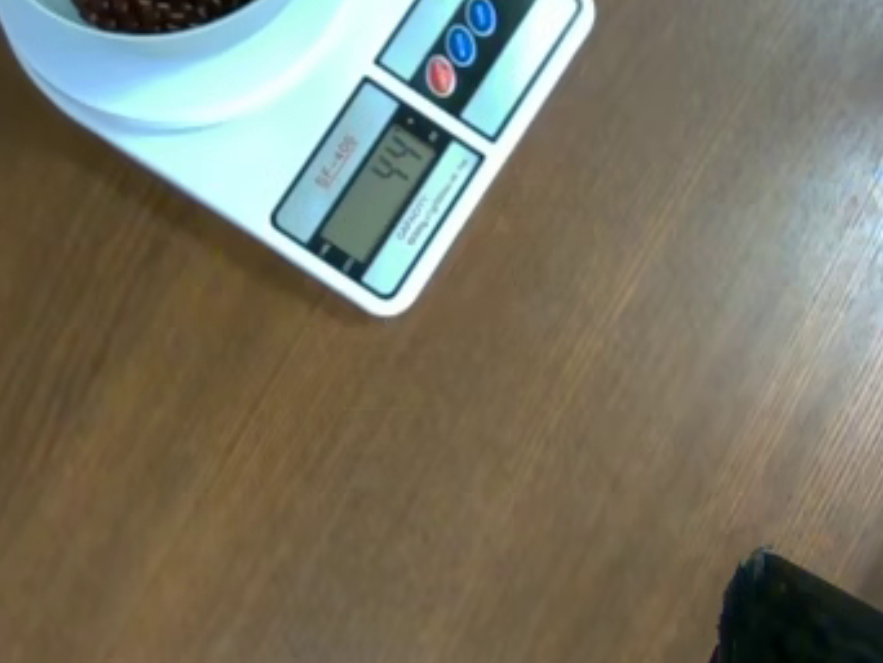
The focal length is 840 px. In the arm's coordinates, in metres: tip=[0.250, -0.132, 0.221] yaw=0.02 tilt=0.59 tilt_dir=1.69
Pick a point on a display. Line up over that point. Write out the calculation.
Display: at (401, 158)
Spot straight below the gripper: (383, 461)
Offset right in the image ≈ 0.007 m
Offset up in the image ≈ 0.115 m
Image right, in the arm's axes = (cos(yaw), sin(yaw)) = (cos(0.02), sin(0.02)) = (1.000, 0.020)
Image up, in the arm's axes = (-sin(yaw), cos(yaw)) = (-0.020, 1.000)
Move = offset right · image right + offset up · image up = 0.007 · (1.000, 0.020) + 0.115 · (-0.020, 1.000) = (0.005, 0.115) m
Target = tip + move = (0.250, -0.132) + (0.005, 0.115) = (0.255, -0.017) m
Distance to move = √(0.005² + 0.115²) = 0.115 m
Lined up before the move (within 0.02 m)? 0.115 ≥ 0.02, so no
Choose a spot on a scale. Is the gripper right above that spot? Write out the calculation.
Scale: at (336, 130)
Spot straight below the gripper: (383, 461)
Offset right in the image ≈ -0.017 m
Offset up in the image ≈ 0.125 m
Image right, in the arm's axes = (cos(yaw), sin(yaw)) = (cos(0.02), sin(0.02)) = (1.000, 0.020)
Image up, in the arm's axes = (-sin(yaw), cos(yaw)) = (-0.020, 1.000)
Move = offset right · image right + offset up · image up = -0.017 · (1.000, 0.020) + 0.125 · (-0.020, 1.000) = (-0.019, 0.125) m
Target = tip + move = (0.250, -0.132) + (-0.019, 0.125) = (0.231, -0.007) m
Distance to move = √((-0.019)² + 0.125²) = 0.126 m
Lined up (within 0.02 m)? 0.126 ≥ 0.02, so no
